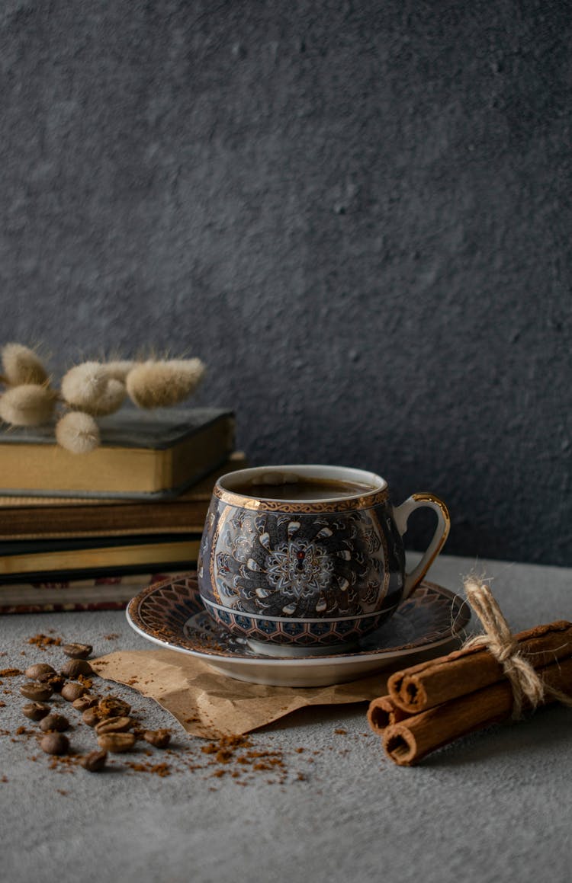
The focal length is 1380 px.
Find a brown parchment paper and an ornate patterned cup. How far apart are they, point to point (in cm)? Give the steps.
Brown parchment paper: at (220, 692), depth ≈ 48.1 cm
Ornate patterned cup: at (307, 555), depth ≈ 47.6 cm
Offset across the image ≈ 5.7 cm
Depth offset = 48.1 - 47.6 = 0.5 cm
Distance = sqrt(offset across the image^2 + depth offset^2) = sqrt(5.7^2 + 0.5^2) = 5.7 cm
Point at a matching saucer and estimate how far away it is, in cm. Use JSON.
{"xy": [239, 661], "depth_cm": 46.6}
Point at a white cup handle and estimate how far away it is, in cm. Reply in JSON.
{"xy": [435, 539], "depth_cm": 51.6}
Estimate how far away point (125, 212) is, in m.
0.693
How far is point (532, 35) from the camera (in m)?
0.605
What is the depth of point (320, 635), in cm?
48.1
